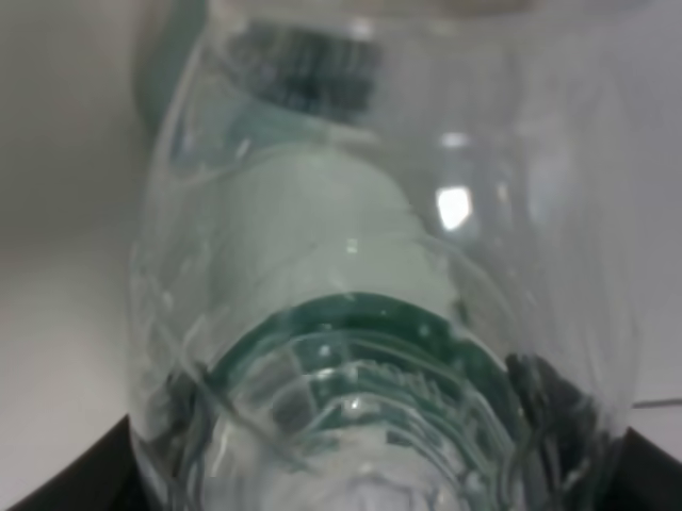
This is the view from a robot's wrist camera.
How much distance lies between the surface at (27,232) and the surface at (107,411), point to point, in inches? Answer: 2.9 inches
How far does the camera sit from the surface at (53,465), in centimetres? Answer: 22.5 centimetres
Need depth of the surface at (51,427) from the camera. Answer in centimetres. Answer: 22.9 centimetres
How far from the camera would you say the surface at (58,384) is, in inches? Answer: 9.3 inches
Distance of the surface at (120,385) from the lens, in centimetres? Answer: 24.6 centimetres
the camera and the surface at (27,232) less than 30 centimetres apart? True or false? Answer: True
